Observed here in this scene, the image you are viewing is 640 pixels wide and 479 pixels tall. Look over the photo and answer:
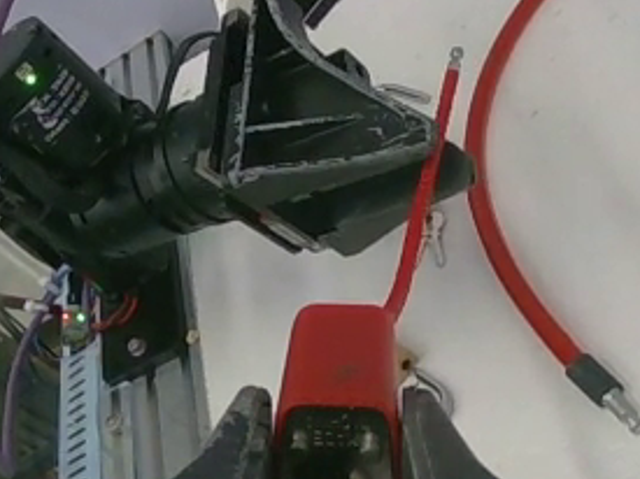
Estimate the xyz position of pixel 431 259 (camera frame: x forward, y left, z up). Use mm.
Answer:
(571, -71, -13)

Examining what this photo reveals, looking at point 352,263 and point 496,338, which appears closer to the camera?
point 496,338

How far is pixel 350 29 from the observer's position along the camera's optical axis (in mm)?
759

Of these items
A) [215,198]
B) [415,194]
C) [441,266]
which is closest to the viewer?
[415,194]

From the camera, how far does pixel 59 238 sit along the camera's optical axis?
1.590 ft

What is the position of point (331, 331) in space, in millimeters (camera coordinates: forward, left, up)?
(145, -2, -15)

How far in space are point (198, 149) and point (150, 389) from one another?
30.4 cm

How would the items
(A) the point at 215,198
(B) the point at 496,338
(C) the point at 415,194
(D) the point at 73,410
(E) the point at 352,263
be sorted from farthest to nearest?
(D) the point at 73,410 → (E) the point at 352,263 → (B) the point at 496,338 → (A) the point at 215,198 → (C) the point at 415,194

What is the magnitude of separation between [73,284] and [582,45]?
438 millimetres

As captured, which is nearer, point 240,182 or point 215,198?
point 240,182

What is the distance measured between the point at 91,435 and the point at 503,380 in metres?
0.304

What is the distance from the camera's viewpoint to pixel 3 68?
0.405 metres

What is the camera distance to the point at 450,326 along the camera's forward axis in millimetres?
534

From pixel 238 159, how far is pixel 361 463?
25.1 cm

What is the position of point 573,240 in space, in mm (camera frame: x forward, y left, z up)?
(525, -148, -1)

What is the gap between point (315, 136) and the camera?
36.1 cm

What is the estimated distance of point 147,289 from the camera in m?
0.684

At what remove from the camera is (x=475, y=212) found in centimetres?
56.3

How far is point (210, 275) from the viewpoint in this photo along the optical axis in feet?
2.195

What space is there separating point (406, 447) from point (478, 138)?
50.7 cm

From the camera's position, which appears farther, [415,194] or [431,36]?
[431,36]

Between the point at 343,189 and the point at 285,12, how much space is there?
8.2 cm

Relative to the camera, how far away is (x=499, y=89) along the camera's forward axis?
63.0cm
